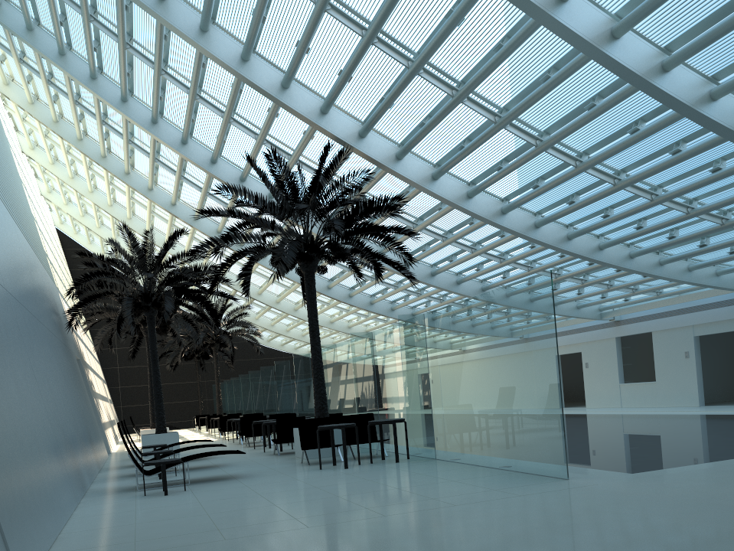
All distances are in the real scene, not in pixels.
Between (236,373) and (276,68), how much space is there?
31.3m

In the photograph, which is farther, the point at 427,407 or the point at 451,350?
the point at 427,407

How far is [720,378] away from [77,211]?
31540mm

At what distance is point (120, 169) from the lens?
25.7 meters

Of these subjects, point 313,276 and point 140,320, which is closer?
point 313,276

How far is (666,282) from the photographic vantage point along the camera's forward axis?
20017 mm

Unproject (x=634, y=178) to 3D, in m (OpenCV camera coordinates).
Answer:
(5.22, -1.84, 13.46)

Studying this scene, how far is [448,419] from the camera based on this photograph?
11212 mm

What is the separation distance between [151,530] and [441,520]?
10.4 feet

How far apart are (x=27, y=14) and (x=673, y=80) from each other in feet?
53.6

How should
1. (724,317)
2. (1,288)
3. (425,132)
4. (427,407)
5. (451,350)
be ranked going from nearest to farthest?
(1,288), (451,350), (427,407), (425,132), (724,317)

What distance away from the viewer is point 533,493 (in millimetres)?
7224

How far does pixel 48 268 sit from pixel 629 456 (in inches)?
727

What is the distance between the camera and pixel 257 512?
7508mm

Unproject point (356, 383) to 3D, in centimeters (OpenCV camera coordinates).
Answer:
(-23, 235, 1441)

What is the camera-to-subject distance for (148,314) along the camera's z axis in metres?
19.3

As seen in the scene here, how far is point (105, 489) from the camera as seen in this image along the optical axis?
36.8ft

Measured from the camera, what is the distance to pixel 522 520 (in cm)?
588

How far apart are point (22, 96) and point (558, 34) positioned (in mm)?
21264

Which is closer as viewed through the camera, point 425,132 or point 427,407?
point 427,407

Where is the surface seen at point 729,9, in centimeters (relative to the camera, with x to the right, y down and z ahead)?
(488, -351, 968)

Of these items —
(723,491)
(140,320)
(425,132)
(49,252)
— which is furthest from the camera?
(49,252)

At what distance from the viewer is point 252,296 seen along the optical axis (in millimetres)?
32523
